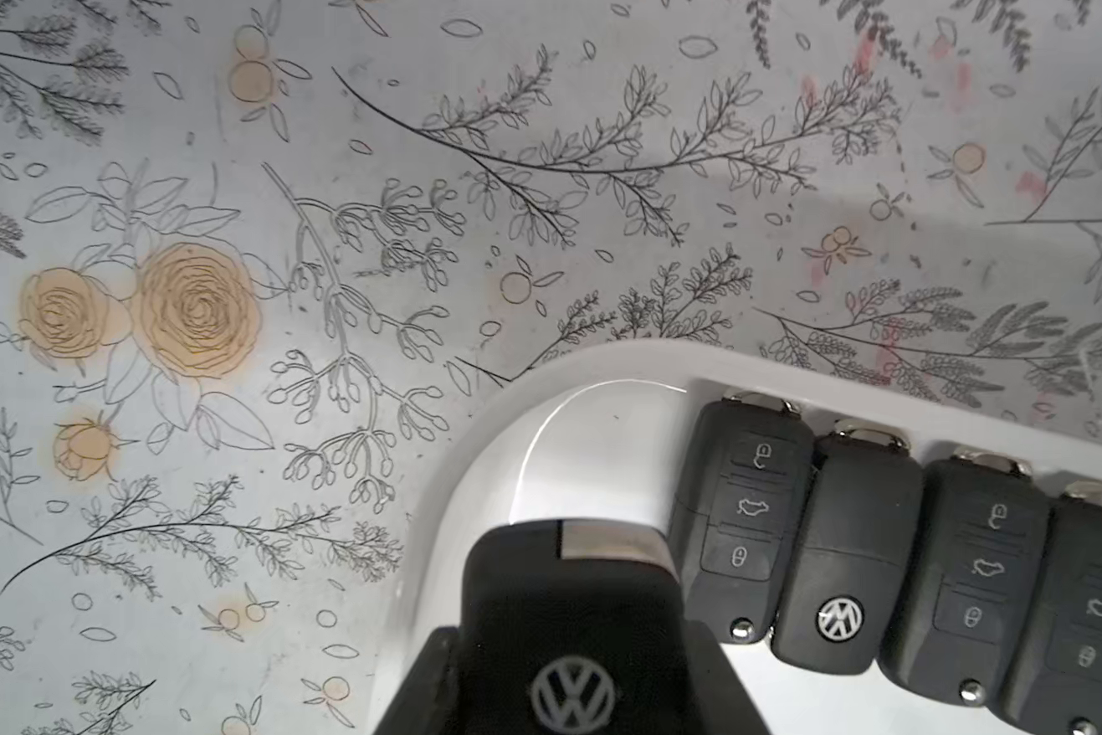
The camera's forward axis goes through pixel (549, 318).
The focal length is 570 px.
1. What are the coordinates, in inches, of the car key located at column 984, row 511 in a camera-centered frame with axes x right, y down, z forward?
(4.6, 1.9, 6.2)
2. Give me the signed offset of the fob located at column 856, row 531 from the camera along each of the axes x right, y down, z forward, in inches.
(3.2, 2.1, 6.1)
